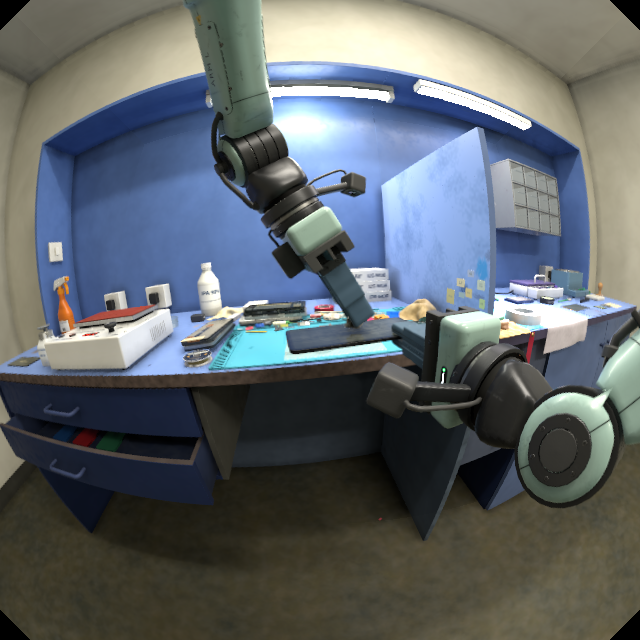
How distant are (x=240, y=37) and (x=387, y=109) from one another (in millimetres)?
979

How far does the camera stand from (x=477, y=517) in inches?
26.45

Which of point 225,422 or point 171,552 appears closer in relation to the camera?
point 225,422

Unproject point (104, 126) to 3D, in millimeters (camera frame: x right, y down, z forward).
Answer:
(-838, -752, 554)

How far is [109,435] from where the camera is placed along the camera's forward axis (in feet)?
1.698

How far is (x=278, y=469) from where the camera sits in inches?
42.68

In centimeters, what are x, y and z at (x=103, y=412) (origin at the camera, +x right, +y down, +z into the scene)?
(-45.3, 19.4, 38.7)

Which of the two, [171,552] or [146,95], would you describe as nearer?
[146,95]

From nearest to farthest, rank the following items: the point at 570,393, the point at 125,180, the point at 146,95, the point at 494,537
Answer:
1. the point at 570,393
2. the point at 146,95
3. the point at 494,537
4. the point at 125,180

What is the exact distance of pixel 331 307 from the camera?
726mm

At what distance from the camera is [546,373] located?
516mm

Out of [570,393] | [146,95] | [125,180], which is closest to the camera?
[570,393]

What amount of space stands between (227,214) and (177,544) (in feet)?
4.157

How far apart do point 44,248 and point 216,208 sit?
2.502ft

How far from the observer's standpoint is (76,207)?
710mm

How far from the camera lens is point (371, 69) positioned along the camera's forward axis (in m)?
0.555

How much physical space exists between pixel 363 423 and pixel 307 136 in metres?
1.205

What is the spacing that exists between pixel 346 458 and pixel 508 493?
773 mm

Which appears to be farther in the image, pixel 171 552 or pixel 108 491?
pixel 108 491

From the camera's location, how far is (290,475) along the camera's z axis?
1.046 metres

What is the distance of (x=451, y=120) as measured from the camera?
0.813 m

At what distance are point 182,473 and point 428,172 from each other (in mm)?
845

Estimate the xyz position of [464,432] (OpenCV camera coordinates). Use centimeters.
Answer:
(33.5, 26.1, 50.0)
